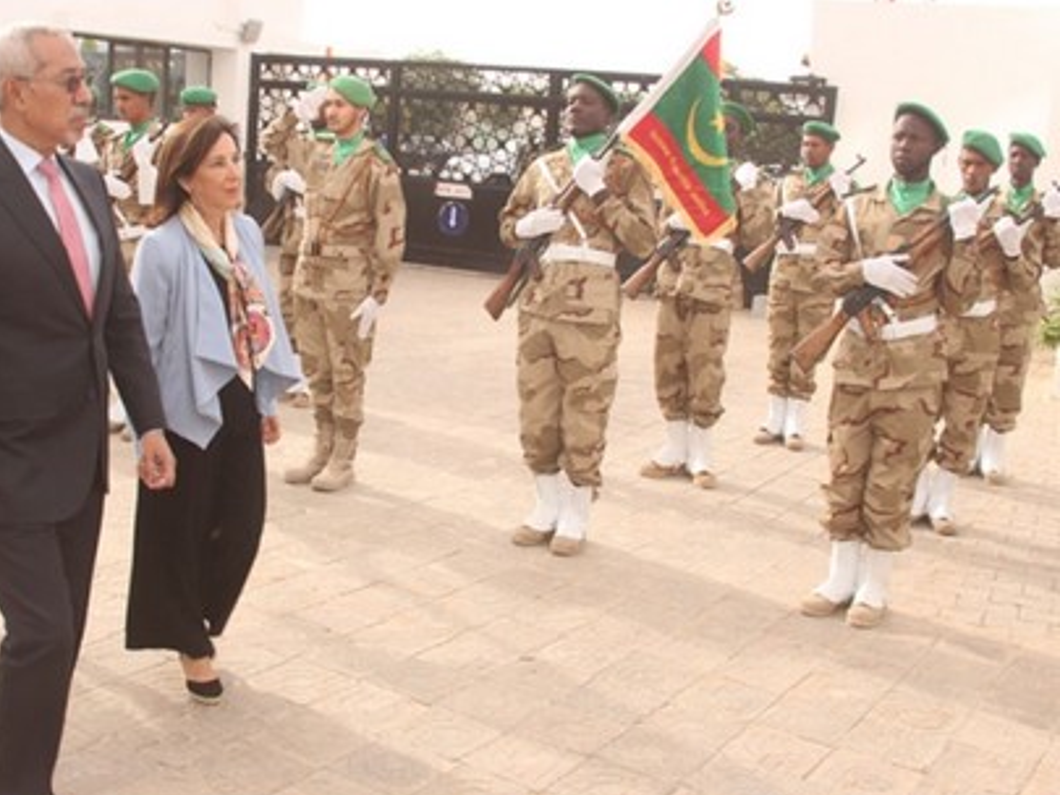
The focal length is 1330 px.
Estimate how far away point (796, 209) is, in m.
8.39
